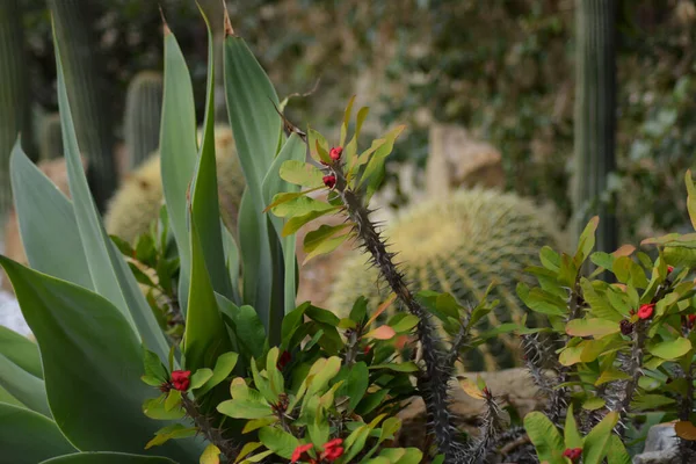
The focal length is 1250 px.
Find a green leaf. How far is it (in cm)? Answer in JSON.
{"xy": [101, 241], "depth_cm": 127.0}
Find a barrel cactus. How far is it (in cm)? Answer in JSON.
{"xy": [461, 259], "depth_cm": 251.2}
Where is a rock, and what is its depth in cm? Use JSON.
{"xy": [472, 407], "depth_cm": 149.2}
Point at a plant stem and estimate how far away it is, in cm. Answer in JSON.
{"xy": [209, 429], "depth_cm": 115.3}
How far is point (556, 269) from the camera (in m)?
1.22
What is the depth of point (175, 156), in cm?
141.6
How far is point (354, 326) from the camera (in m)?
1.22
